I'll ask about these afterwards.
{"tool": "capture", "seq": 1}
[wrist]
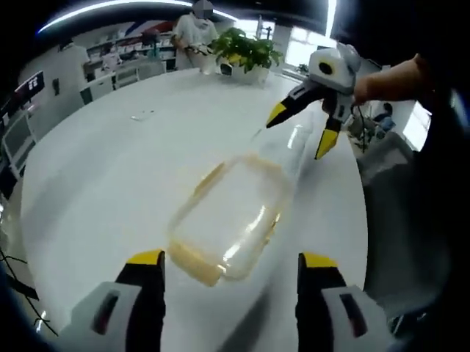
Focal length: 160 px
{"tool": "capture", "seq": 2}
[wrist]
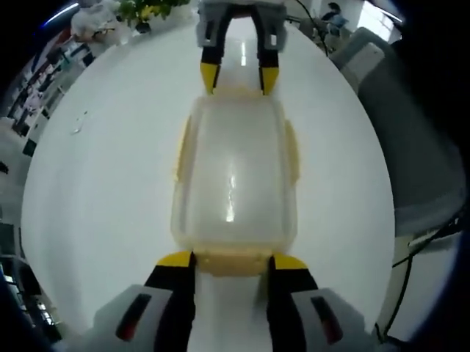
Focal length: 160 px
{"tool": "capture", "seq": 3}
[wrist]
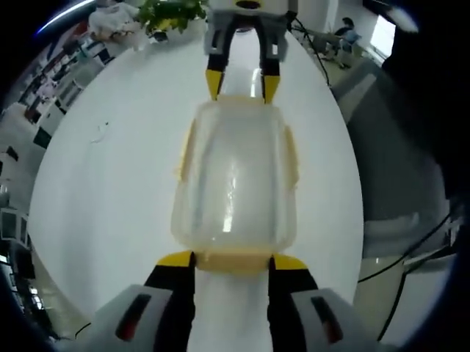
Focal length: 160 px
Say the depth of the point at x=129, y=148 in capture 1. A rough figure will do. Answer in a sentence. In camera coordinates, the point at x=129, y=148 in capture 1 has a depth of 26 cm.
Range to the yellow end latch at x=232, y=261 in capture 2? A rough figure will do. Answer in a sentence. Looking through the camera, the yellow end latch at x=232, y=261 in capture 2 is about 11 cm away.
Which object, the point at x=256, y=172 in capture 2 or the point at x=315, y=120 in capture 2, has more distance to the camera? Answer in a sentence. Between the point at x=256, y=172 in capture 2 and the point at x=315, y=120 in capture 2, the greater distance from the camera belongs to the point at x=315, y=120 in capture 2.
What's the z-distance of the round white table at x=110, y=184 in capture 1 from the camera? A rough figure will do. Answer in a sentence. From where the picture was taken, the round white table at x=110, y=184 in capture 1 is about 20 cm away.
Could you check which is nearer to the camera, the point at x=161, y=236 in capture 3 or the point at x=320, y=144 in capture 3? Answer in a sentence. Of the point at x=161, y=236 in capture 3 and the point at x=320, y=144 in capture 3, the camera is closer to the point at x=161, y=236 in capture 3.
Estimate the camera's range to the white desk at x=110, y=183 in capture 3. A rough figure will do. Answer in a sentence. Seen from the camera, the white desk at x=110, y=183 in capture 3 lies at a depth of 23 cm.
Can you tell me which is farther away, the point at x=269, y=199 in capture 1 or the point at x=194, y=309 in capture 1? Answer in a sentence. Measured from the camera, the farther of the point at x=269, y=199 in capture 1 and the point at x=194, y=309 in capture 1 is the point at x=269, y=199 in capture 1.
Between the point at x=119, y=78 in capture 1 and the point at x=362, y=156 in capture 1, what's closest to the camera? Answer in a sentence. Depth-wise, of the point at x=119, y=78 in capture 1 and the point at x=362, y=156 in capture 1, the nearer is the point at x=362, y=156 in capture 1.
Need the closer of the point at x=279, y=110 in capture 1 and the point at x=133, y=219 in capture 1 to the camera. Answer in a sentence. Comparing how far the point at x=279, y=110 in capture 1 and the point at x=133, y=219 in capture 1 are from the camera, the nearer is the point at x=133, y=219 in capture 1.
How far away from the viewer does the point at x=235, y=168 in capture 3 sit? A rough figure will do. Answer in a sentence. The photo places the point at x=235, y=168 in capture 3 at a depth of 21 cm.
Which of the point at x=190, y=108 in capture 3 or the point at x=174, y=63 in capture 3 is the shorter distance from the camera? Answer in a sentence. Checking the point at x=190, y=108 in capture 3 against the point at x=174, y=63 in capture 3, the one with less depth is the point at x=190, y=108 in capture 3.
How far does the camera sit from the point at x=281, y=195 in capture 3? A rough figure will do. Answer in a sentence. The point at x=281, y=195 in capture 3 has a depth from the camera of 20 cm.
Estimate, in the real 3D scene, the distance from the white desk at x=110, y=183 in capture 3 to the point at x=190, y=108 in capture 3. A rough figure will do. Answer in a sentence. The straight-line distance between the white desk at x=110, y=183 in capture 3 and the point at x=190, y=108 in capture 3 is 22 cm.
